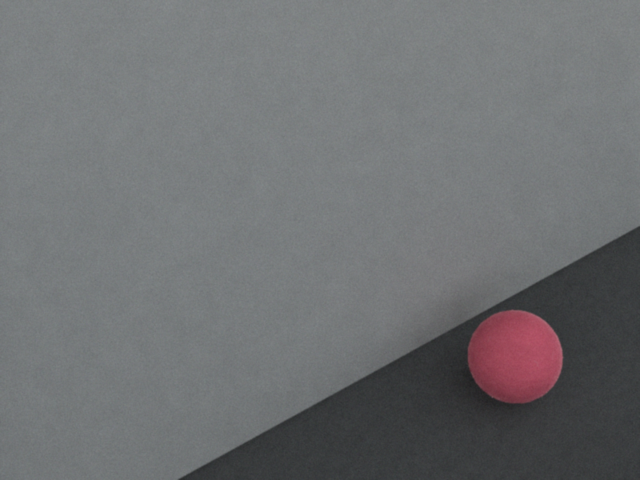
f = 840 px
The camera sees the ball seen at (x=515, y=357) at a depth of 14.5 inches.
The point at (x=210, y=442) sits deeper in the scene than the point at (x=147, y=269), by 3.3 inches.
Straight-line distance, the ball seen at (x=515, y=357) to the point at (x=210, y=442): 5.4 inches.
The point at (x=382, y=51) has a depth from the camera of 10.6 inches.
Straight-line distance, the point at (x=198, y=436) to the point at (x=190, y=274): 3.6 inches.
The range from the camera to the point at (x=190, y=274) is 10.8 inches.
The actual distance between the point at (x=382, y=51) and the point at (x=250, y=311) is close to 4.1 inches.
